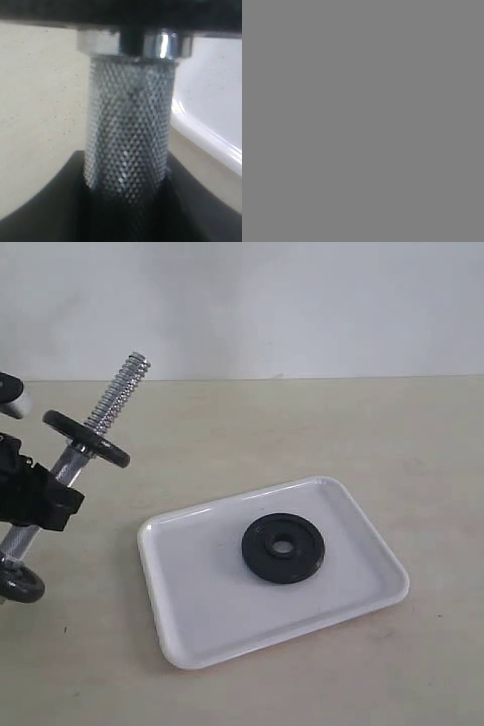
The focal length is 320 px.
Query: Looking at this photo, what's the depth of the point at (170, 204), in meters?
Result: 0.092 meters, roughly.
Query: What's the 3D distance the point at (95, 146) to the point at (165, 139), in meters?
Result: My estimate is 0.021 meters.
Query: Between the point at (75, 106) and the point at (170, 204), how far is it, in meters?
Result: About 0.159 meters apart.
